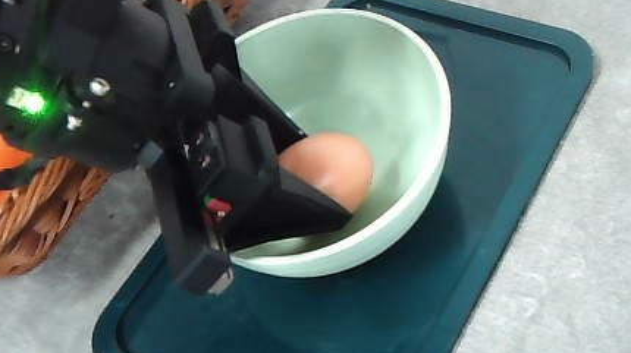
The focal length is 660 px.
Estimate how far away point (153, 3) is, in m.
0.25
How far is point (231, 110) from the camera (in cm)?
28.2
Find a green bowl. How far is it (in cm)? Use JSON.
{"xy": [351, 72], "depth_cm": 33.2}
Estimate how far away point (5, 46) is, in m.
0.20
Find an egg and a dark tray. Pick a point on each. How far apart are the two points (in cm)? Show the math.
Egg: at (332, 160), depth: about 29.6 cm
Dark tray: at (354, 343), depth: about 30.5 cm
Gap in the image plane: about 8.4 cm
Depth gap = 30.5 - 29.6 = 0.9 cm
Total distance = sqrt(gap in the image plane^2 + depth gap^2) = sqrt(8.4^2 + 0.9^2) = 8.4 cm
